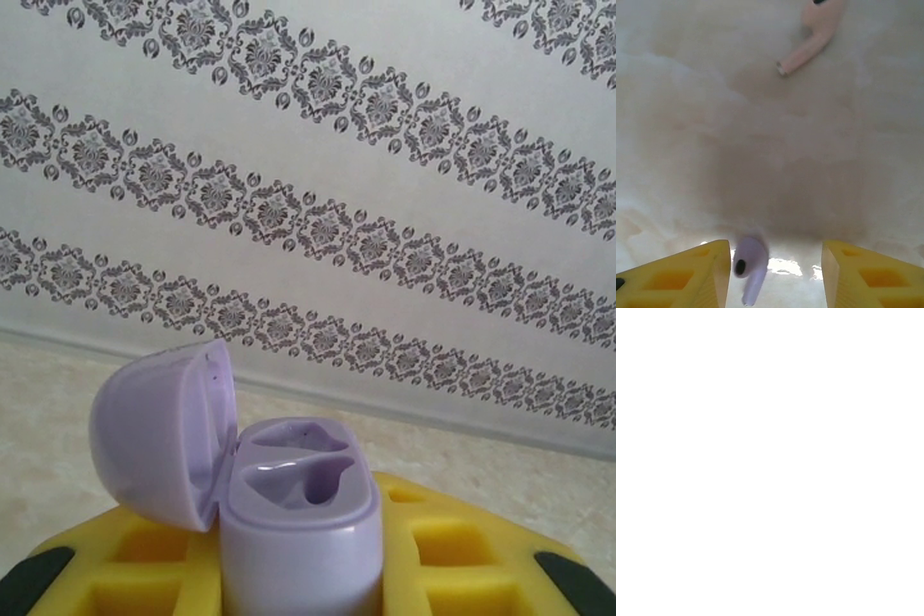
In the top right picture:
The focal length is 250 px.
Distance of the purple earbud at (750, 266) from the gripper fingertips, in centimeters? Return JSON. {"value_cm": 1.5}
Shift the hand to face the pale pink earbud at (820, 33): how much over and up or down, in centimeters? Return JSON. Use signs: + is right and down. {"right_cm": 1.6, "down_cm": -7.3}
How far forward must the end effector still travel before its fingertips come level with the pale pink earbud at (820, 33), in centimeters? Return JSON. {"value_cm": 3.2}
